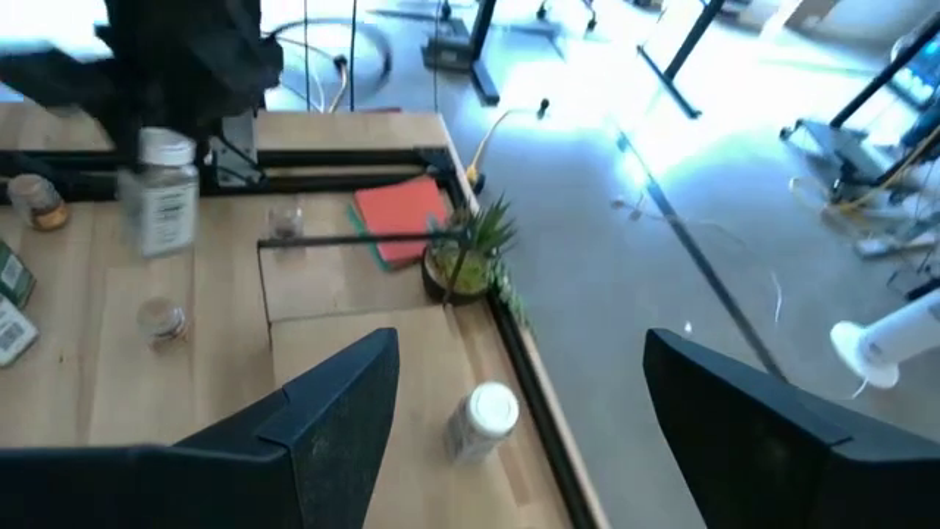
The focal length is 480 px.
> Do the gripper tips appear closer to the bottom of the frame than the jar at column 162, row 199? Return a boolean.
true
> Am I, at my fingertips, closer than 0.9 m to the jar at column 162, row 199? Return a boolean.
true
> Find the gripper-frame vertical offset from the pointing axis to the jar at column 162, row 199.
0.029 m down
